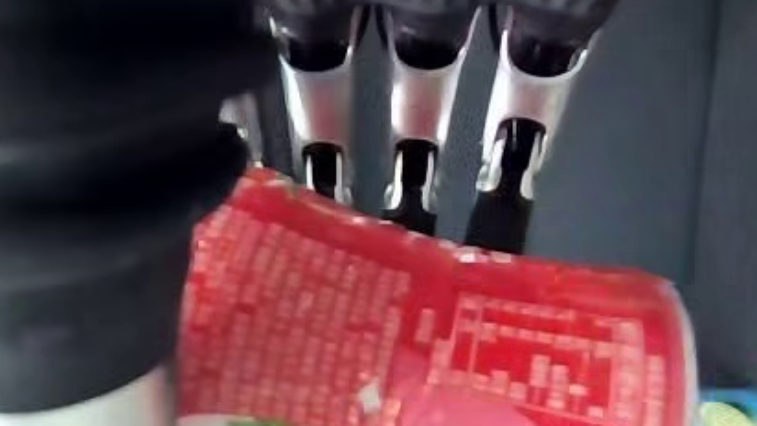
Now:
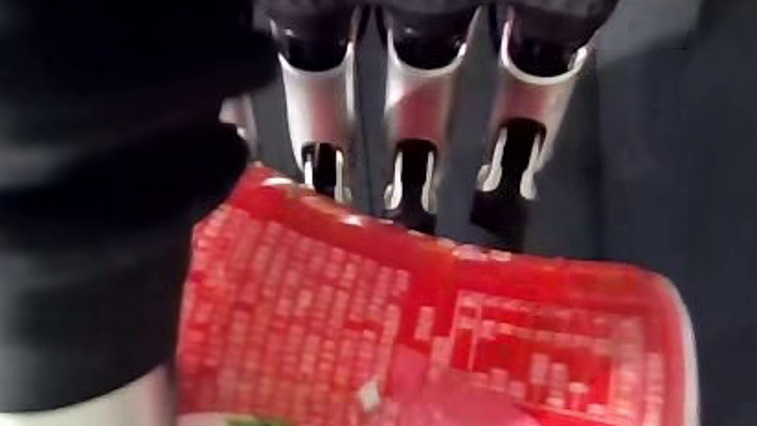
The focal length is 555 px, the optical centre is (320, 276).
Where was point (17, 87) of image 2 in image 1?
on the gripper
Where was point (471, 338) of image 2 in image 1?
moved
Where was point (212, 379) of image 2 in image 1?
moved
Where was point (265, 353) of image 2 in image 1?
moved
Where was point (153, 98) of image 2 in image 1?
on the gripper
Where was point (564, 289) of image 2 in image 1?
on the gripper
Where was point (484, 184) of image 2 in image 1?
on the gripper
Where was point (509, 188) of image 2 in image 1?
on the gripper
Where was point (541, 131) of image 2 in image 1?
on the gripper
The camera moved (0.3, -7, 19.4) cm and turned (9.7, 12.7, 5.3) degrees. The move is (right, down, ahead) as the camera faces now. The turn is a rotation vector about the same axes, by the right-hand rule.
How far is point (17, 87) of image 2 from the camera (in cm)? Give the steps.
Match in image 1: it moves with the camera, so can't triangulate
Estimated depth ~ 4.4 cm
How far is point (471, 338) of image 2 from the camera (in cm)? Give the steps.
Match in image 1: it moved, so can't triangulate
Estimated depth ~ 9.4 cm
